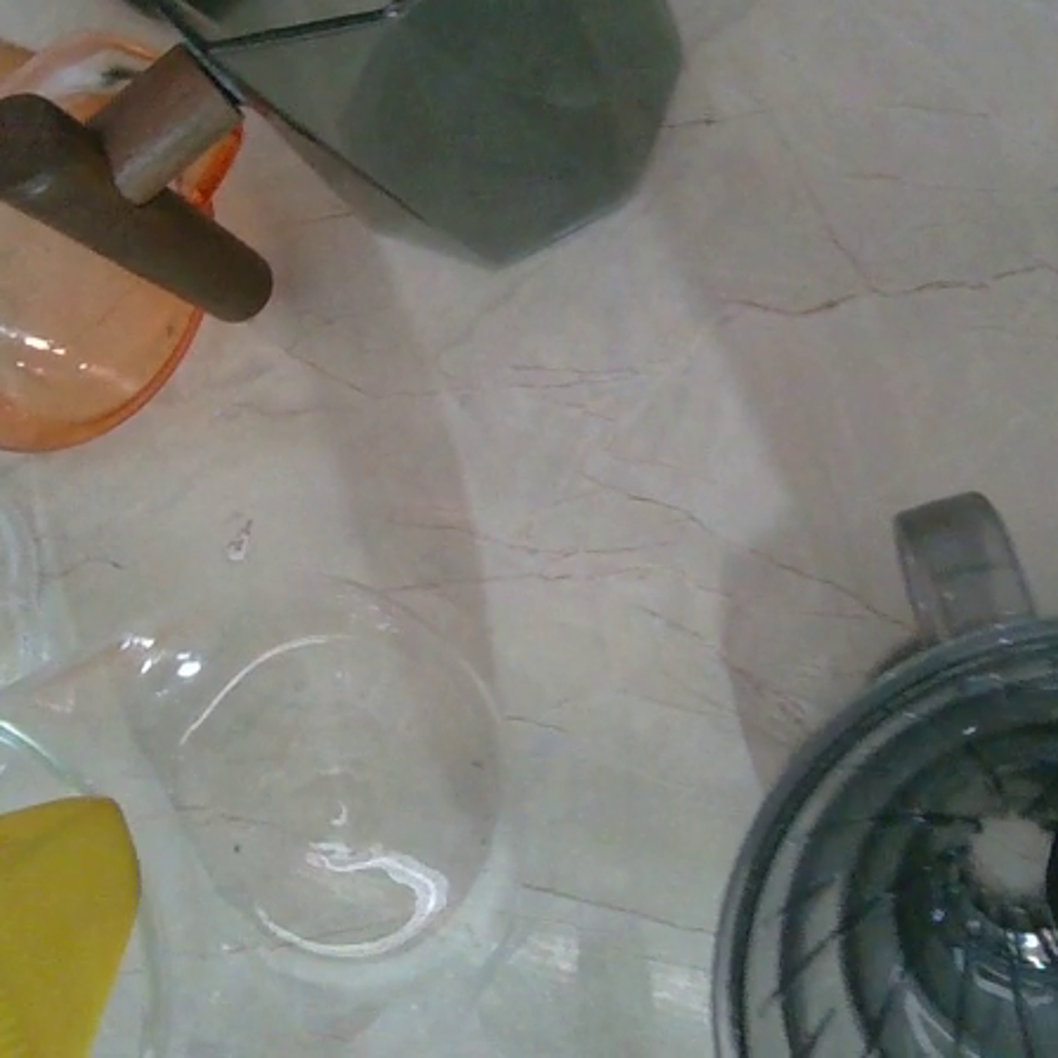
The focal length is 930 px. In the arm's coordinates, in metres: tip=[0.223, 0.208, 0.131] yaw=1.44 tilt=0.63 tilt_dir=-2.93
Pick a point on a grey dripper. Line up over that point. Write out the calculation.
Grey dripper: at (898, 867)
Going straight down, the gripper lands at: (721, 718)
Error right in the image ≈ 0.035 m
Error up in the image ≈ -0.023 m
Image right, in the arm's axes = (cos(yaw), sin(yaw)) = (cos(1.44), sin(1.44)) = (0.130, 0.991)
Image up, in the arm's axes = (-sin(yaw), cos(yaw)) = (-0.991, 0.130)
Move = error right × image right + error up × image up = 0.035 × (0.130, 0.991) + (-0.023) × (-0.991, 0.130) = (0.027, 0.032) m
Target = tip + move = (0.223, 0.208) + (0.027, 0.032) = (0.250, 0.240) m
Length of the move = √(0.027² + 0.032²) = 0.042 m
Lined up before moving (within 0.02 m)? 0.042 ≥ 0.02, so no
